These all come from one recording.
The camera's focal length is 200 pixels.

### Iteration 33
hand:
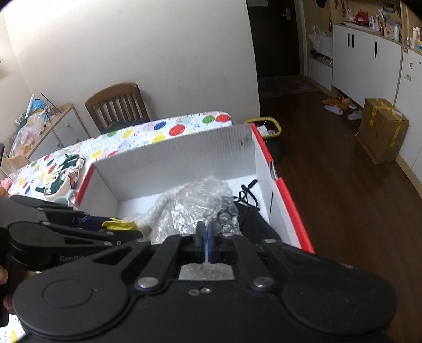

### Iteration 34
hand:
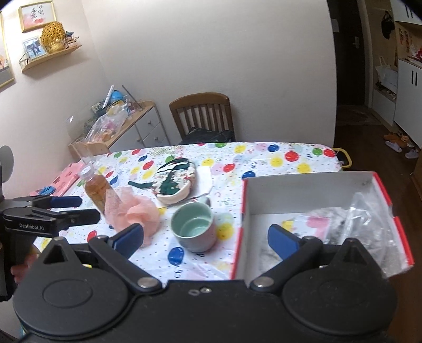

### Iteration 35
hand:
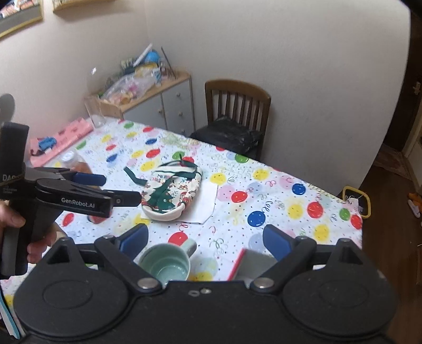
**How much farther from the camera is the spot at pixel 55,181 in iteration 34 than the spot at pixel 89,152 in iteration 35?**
7.8 inches

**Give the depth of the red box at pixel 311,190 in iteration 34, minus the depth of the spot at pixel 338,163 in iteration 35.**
-27.0 inches

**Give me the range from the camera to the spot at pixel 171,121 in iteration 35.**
approx. 46.2 inches

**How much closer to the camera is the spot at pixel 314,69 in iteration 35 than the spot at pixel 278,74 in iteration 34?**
9.5 inches

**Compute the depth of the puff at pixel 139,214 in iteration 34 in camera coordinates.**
approx. 16.0 inches

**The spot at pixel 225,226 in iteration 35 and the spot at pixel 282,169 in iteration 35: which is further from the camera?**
the spot at pixel 282,169 in iteration 35

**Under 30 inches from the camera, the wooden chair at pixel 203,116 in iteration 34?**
no

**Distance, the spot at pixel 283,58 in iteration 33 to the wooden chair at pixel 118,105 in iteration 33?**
approx. 93.5 inches

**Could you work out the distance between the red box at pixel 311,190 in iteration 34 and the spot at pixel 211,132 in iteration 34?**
approx. 39.5 inches

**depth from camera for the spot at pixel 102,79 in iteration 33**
approx. 39.8 inches

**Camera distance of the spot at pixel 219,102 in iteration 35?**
approx. 47.0 inches

